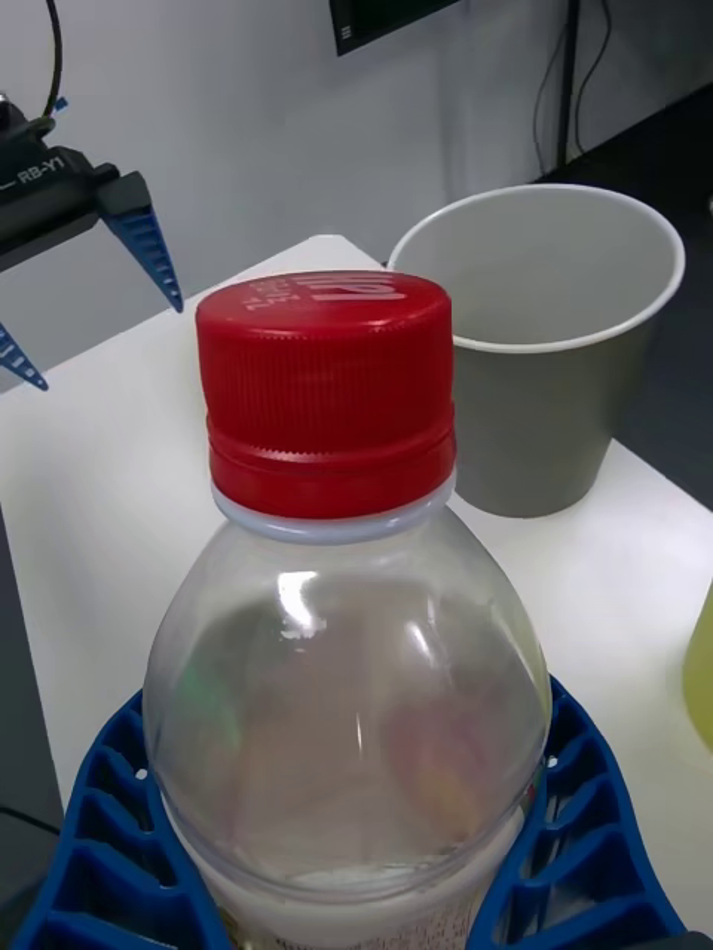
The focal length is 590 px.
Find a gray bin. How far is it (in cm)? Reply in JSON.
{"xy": [542, 355], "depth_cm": 36.9}
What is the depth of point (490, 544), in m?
0.551
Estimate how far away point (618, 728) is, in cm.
43.0
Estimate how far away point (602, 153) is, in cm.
241.9
